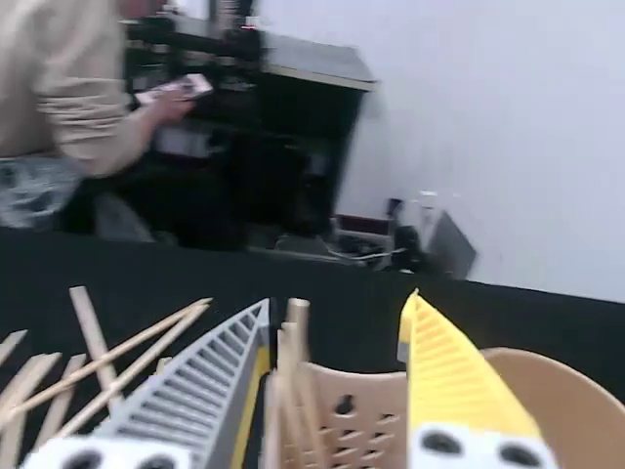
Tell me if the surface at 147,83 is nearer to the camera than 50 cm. No
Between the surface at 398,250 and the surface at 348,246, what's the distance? Around 20.8 cm, point to point.
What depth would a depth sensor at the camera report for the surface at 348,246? The camera is 172.8 cm from the surface at 348,246.
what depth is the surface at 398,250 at About 162.1 cm.
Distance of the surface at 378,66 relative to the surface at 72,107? About 118.0 cm, straight-line.
